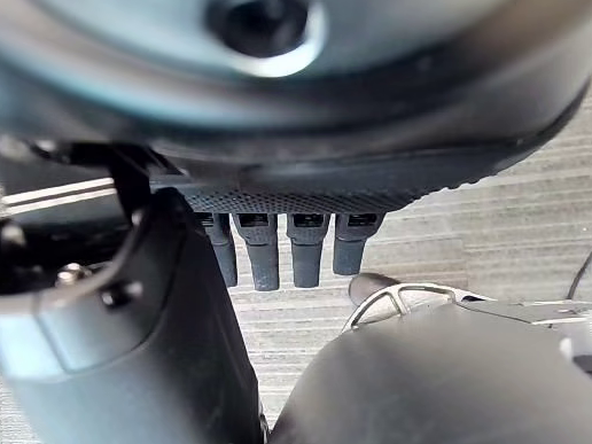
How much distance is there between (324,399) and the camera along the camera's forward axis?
8.7 cm

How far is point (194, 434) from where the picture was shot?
0.189ft

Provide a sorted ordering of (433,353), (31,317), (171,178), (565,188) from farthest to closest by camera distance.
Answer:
(565,188), (433,353), (171,178), (31,317)

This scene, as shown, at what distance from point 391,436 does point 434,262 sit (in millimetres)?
571

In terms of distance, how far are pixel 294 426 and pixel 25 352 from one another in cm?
5.7

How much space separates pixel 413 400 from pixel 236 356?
0.134 ft

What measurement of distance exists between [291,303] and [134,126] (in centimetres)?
62.3

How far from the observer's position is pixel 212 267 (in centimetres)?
6.6

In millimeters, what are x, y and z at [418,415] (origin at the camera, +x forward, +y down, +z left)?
(69, 40, -25)

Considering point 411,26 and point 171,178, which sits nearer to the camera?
point 411,26

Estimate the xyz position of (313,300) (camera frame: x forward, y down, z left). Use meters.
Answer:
(0.640, 0.148, -0.033)

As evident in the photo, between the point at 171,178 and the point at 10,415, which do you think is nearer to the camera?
the point at 171,178

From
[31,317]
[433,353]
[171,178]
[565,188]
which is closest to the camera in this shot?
[31,317]

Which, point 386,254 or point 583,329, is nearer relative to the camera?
point 583,329

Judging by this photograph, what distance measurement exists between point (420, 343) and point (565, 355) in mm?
36

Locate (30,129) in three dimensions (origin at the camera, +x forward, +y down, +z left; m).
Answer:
(0.050, -0.013, 0.037)

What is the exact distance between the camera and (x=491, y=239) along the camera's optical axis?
57.3 cm

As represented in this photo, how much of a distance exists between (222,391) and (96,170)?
0.044 meters

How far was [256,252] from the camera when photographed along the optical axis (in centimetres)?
15.4

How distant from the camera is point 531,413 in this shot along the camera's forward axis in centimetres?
6.0

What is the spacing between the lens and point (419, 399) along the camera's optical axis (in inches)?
2.92

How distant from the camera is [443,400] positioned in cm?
7.1

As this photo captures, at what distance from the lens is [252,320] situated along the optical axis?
2.205 ft
